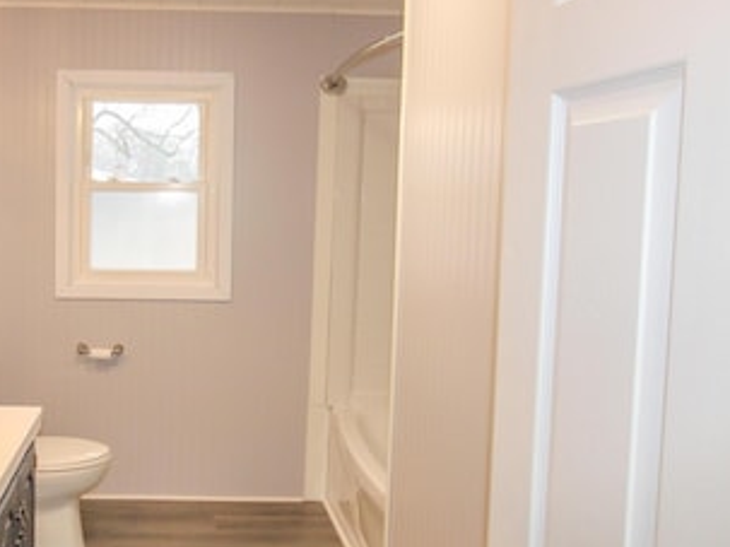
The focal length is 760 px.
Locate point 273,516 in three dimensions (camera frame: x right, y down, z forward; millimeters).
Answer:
(-456, 1183, 3700)

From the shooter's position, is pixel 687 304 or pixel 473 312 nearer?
pixel 687 304

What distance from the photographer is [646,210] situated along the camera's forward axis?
0.81 meters

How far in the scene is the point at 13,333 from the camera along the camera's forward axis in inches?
137

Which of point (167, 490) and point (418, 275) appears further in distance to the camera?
point (167, 490)

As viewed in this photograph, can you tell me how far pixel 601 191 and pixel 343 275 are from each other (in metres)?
2.98

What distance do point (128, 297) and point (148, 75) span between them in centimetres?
108

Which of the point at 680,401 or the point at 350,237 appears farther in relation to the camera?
the point at 350,237

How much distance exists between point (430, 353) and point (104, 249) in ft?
7.22

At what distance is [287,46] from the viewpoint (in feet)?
12.0

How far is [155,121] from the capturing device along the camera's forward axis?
364 centimetres

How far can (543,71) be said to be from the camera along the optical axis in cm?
100

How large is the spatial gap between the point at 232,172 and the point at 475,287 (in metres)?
2.16

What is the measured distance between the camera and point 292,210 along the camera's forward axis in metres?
3.74

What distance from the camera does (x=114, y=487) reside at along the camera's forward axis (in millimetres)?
3664

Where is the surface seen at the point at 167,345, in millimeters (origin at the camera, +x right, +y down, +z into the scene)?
(-979, 358, 3662)

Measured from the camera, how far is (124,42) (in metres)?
3.48

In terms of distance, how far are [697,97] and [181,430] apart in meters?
3.34

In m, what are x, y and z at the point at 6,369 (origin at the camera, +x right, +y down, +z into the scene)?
(-1.75, 0.47, 3.48)

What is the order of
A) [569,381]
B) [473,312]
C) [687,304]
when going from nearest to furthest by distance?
[687,304] < [569,381] < [473,312]

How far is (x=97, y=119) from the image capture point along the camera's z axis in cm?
356

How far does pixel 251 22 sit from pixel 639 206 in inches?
123

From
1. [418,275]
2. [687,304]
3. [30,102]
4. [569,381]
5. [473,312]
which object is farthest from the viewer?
[30,102]
